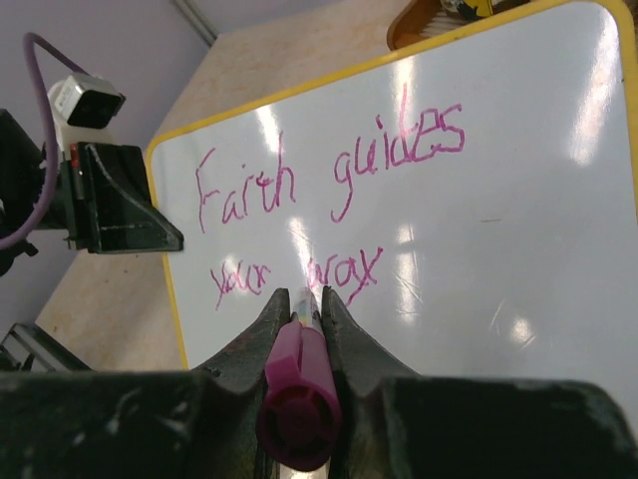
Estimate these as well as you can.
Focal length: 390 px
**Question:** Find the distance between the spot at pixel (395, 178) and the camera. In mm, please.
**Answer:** 242

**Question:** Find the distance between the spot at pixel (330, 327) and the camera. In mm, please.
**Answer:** 105

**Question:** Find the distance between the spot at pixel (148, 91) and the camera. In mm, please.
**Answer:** 826

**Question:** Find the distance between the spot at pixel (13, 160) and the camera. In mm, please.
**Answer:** 352

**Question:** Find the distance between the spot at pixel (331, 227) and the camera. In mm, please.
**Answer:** 269

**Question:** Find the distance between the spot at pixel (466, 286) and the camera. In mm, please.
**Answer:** 229

